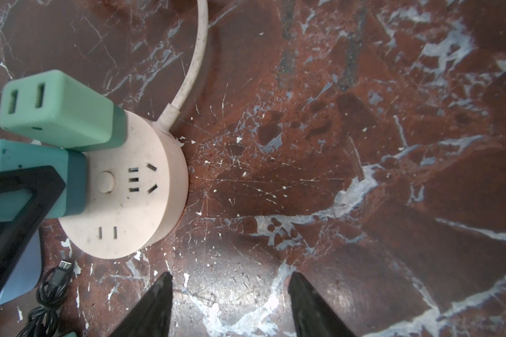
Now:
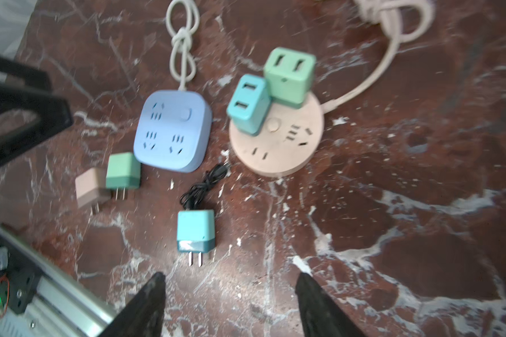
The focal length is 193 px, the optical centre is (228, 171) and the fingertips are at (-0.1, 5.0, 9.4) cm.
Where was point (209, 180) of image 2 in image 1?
[46, 299]
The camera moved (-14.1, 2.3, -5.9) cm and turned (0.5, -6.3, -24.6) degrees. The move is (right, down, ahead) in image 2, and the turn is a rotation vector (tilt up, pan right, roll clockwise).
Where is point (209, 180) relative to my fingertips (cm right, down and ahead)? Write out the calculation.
Match in image 1: (46, 299)
Lens distortion: small
Corrected for the turn = (46, 299) rotated by (-0.5, 6.3, 24.6) degrees = (49, 213)
Disparity in x = 49 − 209 = -160 px
Pixels from centre = 49 − 228 = -179 px
Depth = (focal length × move right − pixels from centre × move ahead) / disparity = (193 × (-14.1) − (-179) × (-5.9)) / (-160) = (-2721.3 − 1056.1) / (-160) = -3777.4 / (-160) = 23.6 cm
Right of the camera = (x − centre x) × depth / focal length = (209 − 228) × 23.6 / 193 = -2.3 cm
Down from the camera = (y − centre y) × depth / focal length = (180 − 171) × 23.6 / 193 = 1.1 cm
From the fingertips = (right, down, depth) − fingertips = (-2.3, 1.1, 23.6) − (-0.1, 5.0, 9.4) = (-2.2, -3.9, 14.2) cm
Is that point where the fingertips would close? no
